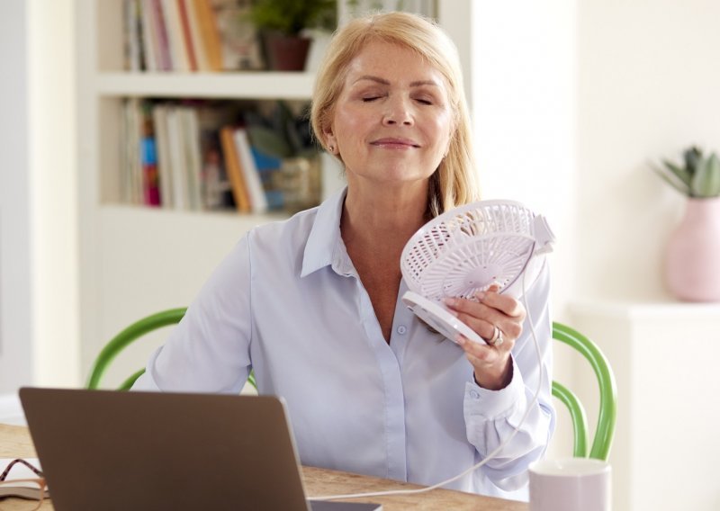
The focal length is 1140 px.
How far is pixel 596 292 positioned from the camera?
9.43 feet

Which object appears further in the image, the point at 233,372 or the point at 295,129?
the point at 295,129

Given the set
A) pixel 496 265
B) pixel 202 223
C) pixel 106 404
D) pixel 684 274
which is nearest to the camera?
pixel 106 404

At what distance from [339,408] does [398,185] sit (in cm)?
34

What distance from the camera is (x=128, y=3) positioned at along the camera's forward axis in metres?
3.52

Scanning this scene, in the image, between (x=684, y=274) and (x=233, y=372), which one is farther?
(x=684, y=274)

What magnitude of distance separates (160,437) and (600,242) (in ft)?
6.25

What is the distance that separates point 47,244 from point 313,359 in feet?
7.79

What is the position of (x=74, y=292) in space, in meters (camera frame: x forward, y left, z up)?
(3.97, 1.00, -0.13)

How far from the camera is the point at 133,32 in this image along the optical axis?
3494 mm

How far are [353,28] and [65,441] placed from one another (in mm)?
775

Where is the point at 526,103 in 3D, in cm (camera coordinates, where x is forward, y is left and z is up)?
(266, -39, 36)

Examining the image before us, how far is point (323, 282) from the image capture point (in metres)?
1.69

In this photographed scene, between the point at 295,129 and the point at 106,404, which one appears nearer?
the point at 106,404

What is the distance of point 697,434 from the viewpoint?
2.76 metres

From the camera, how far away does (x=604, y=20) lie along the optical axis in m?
2.80

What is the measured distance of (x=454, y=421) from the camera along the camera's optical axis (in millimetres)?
1604

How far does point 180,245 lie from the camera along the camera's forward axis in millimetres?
3355

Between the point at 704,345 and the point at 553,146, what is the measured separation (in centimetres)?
60

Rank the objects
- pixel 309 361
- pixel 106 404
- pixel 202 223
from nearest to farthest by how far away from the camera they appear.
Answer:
pixel 106 404
pixel 309 361
pixel 202 223

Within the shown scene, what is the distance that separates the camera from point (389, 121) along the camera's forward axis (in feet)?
5.25

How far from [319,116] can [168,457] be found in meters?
0.75

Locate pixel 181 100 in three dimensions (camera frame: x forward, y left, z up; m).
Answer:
(3.55, 0.56, 0.48)
